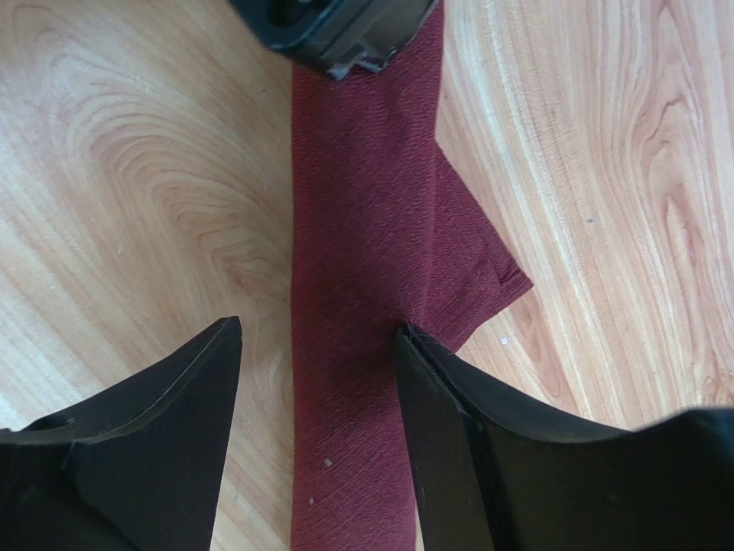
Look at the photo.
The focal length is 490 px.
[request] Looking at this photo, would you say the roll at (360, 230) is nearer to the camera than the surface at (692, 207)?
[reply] yes
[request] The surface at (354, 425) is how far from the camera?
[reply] about 163 millimeters
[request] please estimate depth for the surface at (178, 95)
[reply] about 139 millimeters
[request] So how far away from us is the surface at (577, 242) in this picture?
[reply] about 228 millimeters
